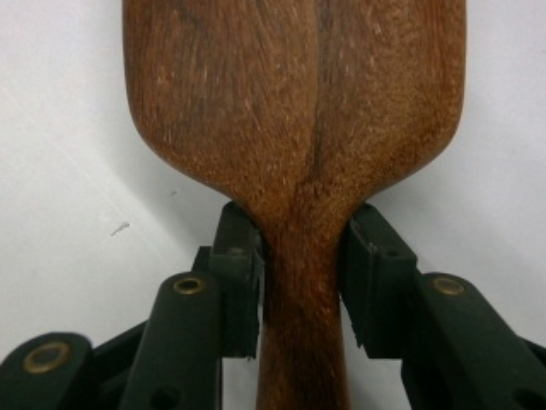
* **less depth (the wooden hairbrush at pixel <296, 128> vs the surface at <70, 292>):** the wooden hairbrush at pixel <296, 128>
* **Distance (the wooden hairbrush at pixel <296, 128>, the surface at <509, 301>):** 9.0 centimetres
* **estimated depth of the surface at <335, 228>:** 7.3 centimetres
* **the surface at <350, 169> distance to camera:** 7.0 centimetres
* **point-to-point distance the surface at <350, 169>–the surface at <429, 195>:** 5.6 centimetres
